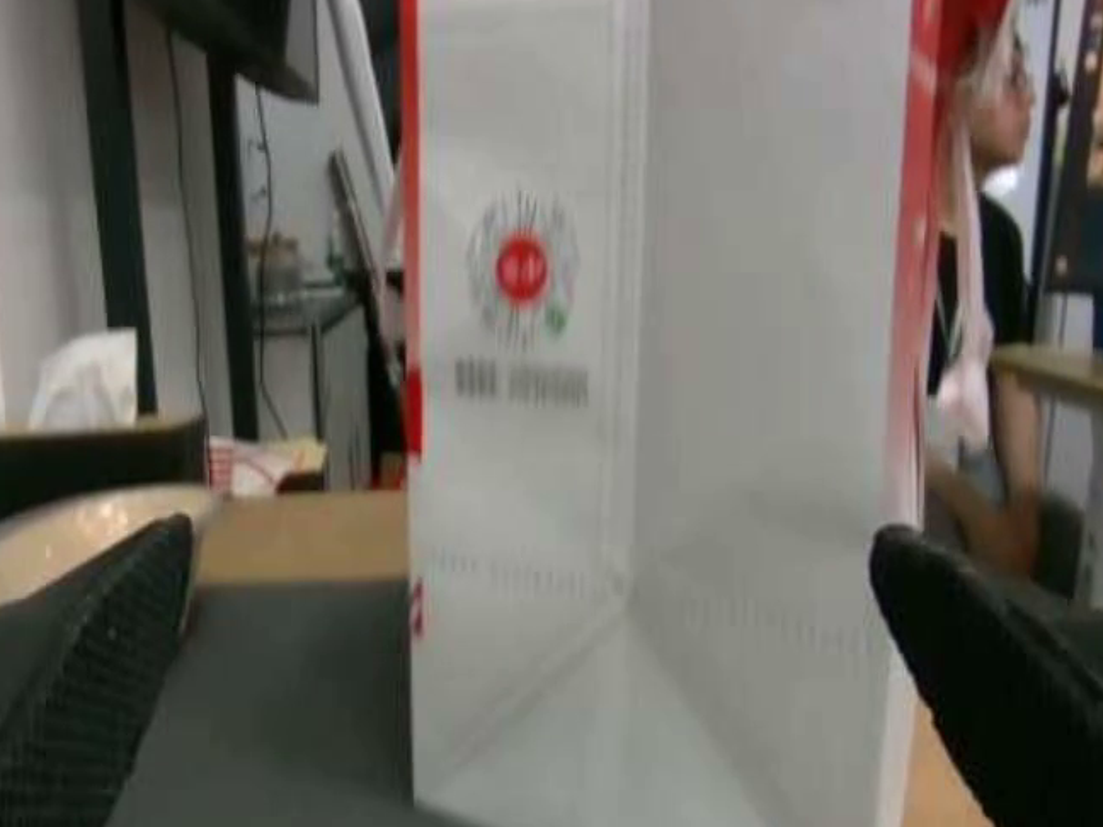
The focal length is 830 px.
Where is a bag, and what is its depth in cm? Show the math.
Position in the image: (661, 404)
Endpoints: (422, 412), (915, 428)
Size in pixels = √((915 - 422)² + (428 - 412)²) = 493 px
Real size ≈ 18.0 cm
Depth = focal length × real size / size in pixels = 830 × 18.0 / 493 = 30.3 cm
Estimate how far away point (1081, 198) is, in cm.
116.9
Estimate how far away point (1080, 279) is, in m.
1.168
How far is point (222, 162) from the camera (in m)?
1.421
